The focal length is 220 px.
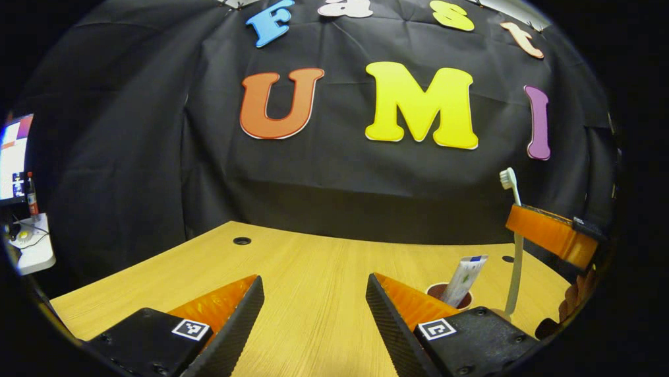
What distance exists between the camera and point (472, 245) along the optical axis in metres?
0.597

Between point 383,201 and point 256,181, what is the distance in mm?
395

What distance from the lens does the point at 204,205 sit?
631 millimetres

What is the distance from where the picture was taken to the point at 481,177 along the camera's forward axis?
55.3 cm

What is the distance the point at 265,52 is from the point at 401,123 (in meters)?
0.556

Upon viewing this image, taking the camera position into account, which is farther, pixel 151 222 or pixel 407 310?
pixel 151 222

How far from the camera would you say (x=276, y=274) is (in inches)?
16.16

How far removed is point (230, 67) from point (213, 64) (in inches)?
2.77

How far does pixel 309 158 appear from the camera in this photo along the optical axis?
60.8cm

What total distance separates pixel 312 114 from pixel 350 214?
0.357 metres

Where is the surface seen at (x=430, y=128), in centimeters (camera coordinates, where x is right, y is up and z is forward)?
(28.7, 20.1, 55.8)

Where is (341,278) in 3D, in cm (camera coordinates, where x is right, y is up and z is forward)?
(1.8, -22.4, 42.3)

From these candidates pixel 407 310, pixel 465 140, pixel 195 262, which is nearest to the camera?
pixel 407 310

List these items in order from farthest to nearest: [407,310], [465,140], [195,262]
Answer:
[465,140] → [195,262] → [407,310]

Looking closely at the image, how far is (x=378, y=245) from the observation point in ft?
2.012

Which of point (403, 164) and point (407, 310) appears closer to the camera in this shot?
point (407, 310)

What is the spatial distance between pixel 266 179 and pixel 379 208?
1.175ft

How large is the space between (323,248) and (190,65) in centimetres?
84.6

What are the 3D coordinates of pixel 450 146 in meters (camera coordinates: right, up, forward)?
(0.353, 0.143, 0.560)

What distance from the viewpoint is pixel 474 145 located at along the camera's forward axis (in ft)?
1.778

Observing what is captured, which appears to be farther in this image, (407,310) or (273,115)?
(273,115)

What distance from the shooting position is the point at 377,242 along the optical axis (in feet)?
2.077

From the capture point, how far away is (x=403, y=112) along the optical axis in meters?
0.558
